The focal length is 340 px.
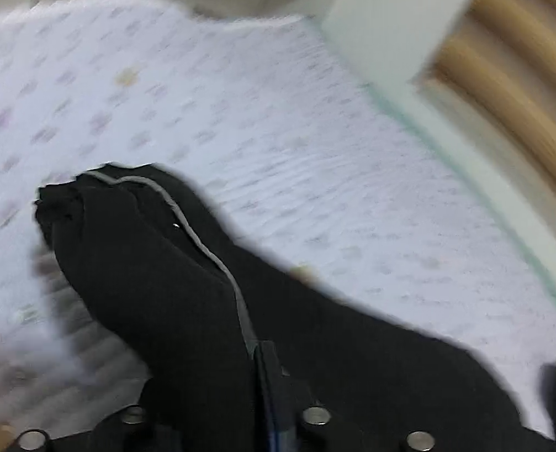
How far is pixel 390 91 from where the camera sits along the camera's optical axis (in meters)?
0.84

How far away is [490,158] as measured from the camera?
732mm

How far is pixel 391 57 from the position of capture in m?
0.82

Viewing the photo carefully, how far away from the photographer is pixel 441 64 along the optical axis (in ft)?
2.43

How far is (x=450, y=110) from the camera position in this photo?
2.505 ft

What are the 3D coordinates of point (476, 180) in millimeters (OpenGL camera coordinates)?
(512, 126, -766)

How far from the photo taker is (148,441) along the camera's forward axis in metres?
0.07

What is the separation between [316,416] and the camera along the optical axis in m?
0.08

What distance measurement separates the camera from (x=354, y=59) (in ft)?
2.89

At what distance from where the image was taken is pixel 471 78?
705 millimetres
